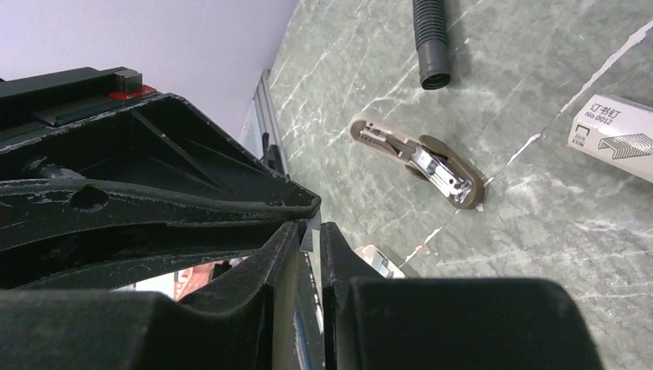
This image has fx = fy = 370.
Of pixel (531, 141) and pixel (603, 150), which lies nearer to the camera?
pixel (603, 150)

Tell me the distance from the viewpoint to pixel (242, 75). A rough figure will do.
75cm

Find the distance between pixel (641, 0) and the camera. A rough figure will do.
19cm

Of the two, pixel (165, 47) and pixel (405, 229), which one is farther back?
pixel (165, 47)

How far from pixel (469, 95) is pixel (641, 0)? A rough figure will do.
11cm

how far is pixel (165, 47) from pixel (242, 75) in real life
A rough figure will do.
15cm

